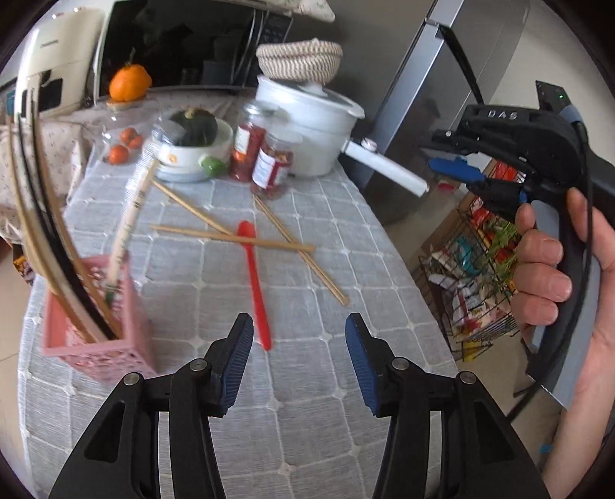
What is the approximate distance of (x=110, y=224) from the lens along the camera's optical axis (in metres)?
0.258

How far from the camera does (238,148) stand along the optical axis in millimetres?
374

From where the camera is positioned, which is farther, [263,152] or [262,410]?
[263,152]

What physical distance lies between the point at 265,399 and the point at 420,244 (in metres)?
1.254

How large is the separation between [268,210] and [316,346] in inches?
9.22

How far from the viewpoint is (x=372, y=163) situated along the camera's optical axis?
18.71 inches

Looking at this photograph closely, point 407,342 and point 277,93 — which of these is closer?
point 407,342

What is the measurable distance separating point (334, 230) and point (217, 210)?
0.673 ft

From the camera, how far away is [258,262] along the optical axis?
316 mm

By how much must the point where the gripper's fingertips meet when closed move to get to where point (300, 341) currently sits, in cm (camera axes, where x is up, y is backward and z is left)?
(-6.0, -12.9, 0.0)

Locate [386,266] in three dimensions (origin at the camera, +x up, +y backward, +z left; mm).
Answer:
(-12, -400, -152)

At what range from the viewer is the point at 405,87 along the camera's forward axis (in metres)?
0.434

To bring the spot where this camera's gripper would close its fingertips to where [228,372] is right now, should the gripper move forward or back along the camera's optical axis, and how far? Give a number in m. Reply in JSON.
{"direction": "back", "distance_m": 0.056}

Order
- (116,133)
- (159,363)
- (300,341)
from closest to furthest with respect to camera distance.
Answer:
(159,363), (300,341), (116,133)

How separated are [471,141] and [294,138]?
289mm

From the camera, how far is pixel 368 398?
6.8 centimetres

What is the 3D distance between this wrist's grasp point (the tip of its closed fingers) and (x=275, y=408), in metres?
0.135

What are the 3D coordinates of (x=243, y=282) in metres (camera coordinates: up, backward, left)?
(-0.029, -0.288, 0.071)

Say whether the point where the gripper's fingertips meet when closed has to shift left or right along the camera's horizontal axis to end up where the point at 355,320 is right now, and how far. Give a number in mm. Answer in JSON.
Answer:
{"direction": "right", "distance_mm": 26}

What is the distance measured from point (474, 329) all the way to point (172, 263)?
61.0 cm

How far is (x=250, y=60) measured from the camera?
43.0 cm

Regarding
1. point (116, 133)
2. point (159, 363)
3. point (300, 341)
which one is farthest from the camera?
point (116, 133)

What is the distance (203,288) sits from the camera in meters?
0.262

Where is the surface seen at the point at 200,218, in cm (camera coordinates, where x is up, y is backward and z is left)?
(6.2, -32.9, 15.0)

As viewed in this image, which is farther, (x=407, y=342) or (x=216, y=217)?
(x=216, y=217)

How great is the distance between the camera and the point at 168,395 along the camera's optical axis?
61 mm

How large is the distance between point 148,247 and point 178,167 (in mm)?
148
